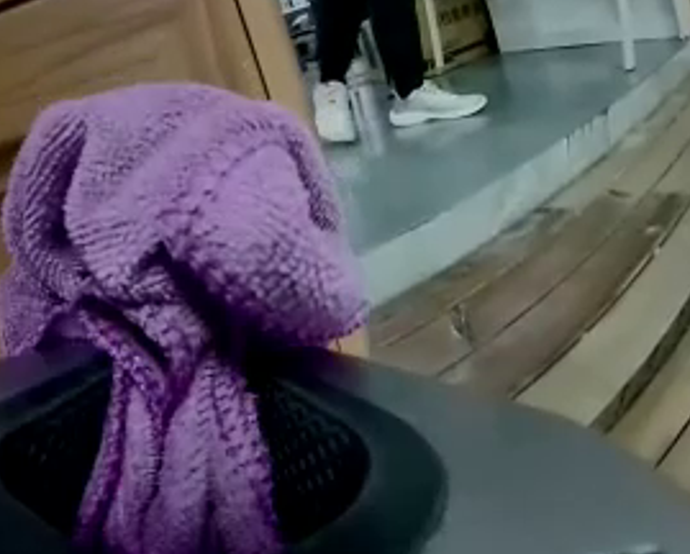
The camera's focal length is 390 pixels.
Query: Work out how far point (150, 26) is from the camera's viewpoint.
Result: About 75 millimetres.
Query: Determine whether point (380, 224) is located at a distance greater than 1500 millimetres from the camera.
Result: No.
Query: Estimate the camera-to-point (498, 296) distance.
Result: About 650 millimetres.
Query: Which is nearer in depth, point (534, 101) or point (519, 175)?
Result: Point (519, 175).
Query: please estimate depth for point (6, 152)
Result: About 71 millimetres.
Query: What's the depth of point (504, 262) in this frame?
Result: About 713 millimetres.
